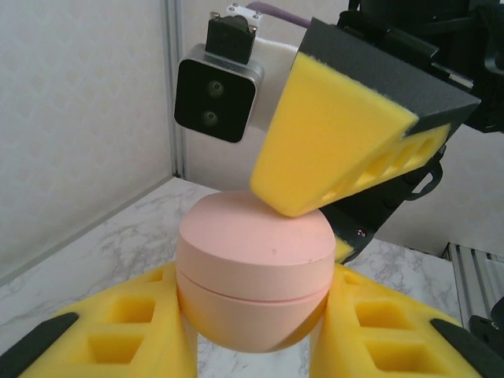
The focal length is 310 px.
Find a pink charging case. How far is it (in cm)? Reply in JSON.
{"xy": [256, 267], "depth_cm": 5.8}
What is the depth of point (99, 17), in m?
0.569
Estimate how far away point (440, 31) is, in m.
0.165
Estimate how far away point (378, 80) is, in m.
0.077
